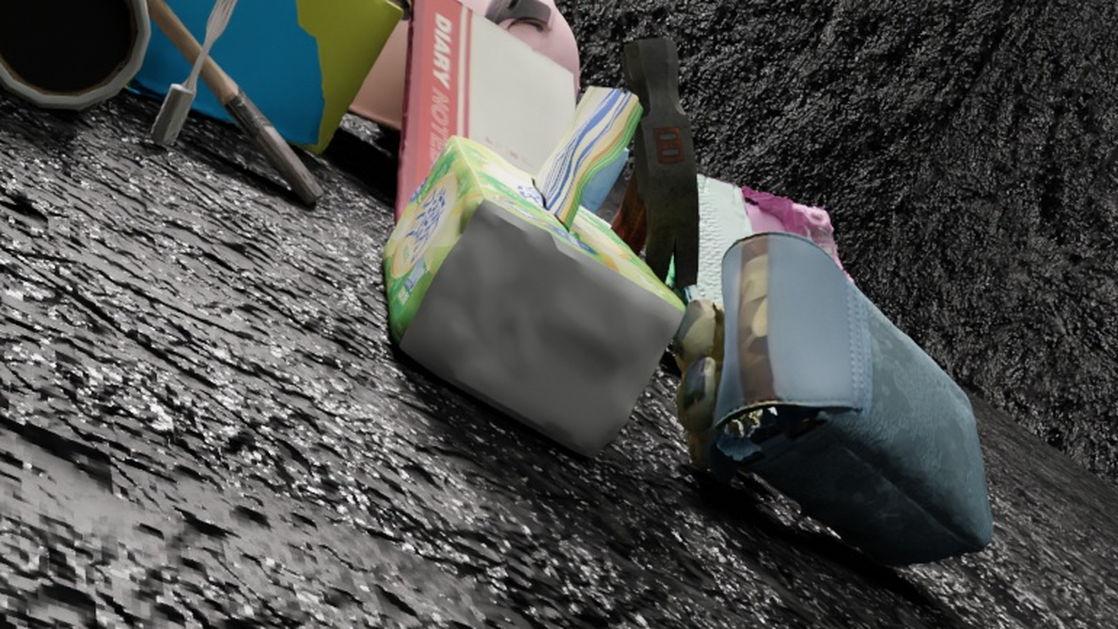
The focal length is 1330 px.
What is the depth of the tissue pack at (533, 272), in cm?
62.8
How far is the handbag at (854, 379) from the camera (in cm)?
67.9
